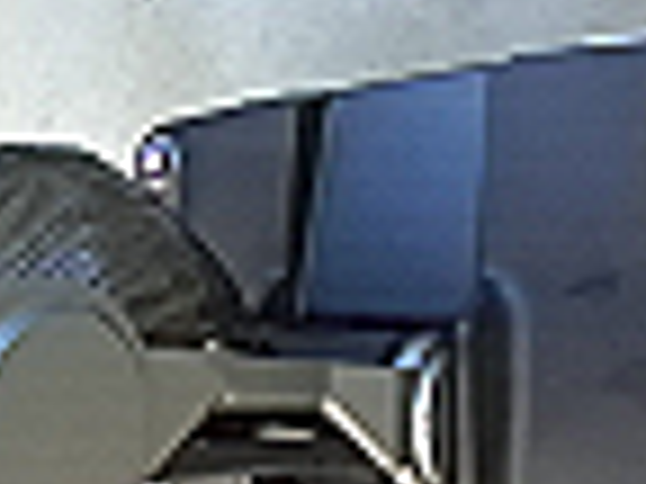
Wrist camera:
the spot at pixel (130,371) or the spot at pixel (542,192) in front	the spot at pixel (130,371)
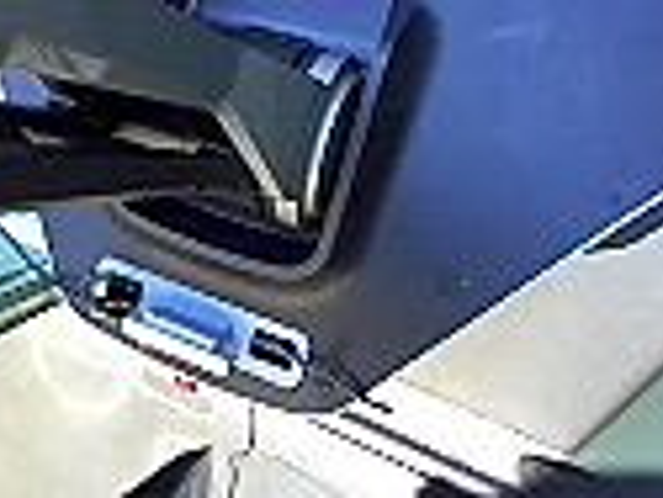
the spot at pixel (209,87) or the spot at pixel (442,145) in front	the spot at pixel (209,87)
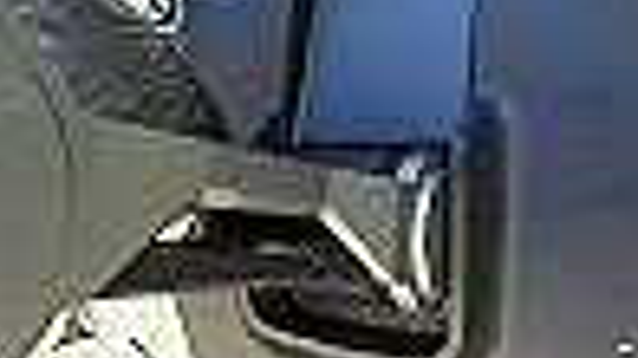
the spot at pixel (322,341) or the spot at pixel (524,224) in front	the spot at pixel (524,224)
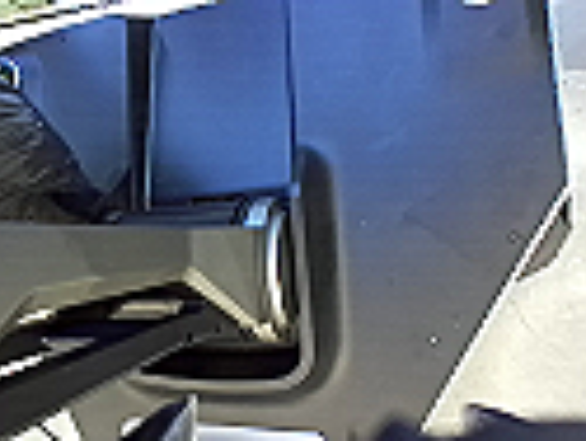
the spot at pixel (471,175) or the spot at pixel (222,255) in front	the spot at pixel (222,255)
